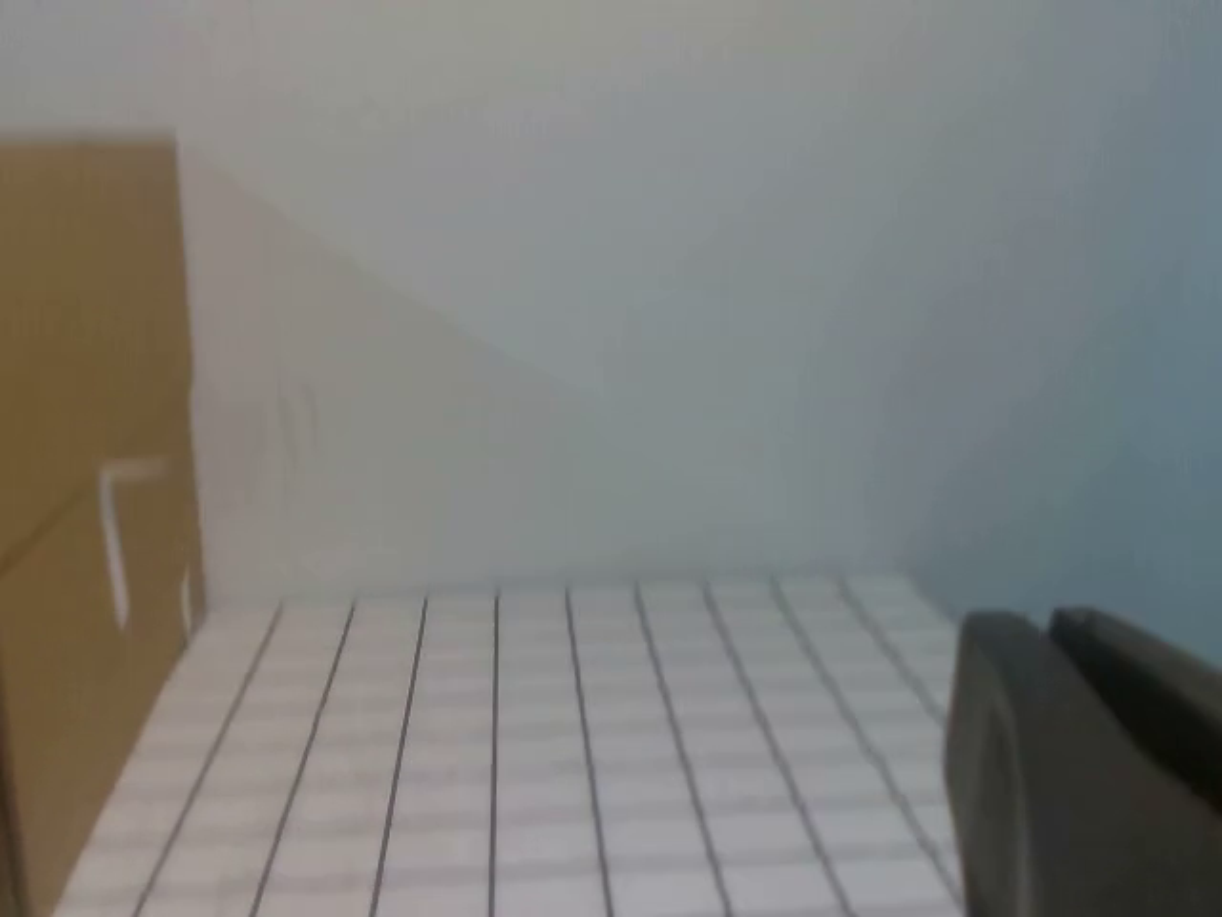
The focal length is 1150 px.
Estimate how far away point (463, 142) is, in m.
0.740
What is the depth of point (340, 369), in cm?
77.3
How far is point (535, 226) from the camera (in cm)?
75.9
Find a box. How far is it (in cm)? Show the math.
Pixel: (83, 474)
Edges: (103, 142), (103, 809)
Apparent span = 809 - 142 = 667 px
Actual span: about 32.6 cm
Depth = focal length * actual span / apparent span = 1150 * 32.6 / 667 = 56.2 cm
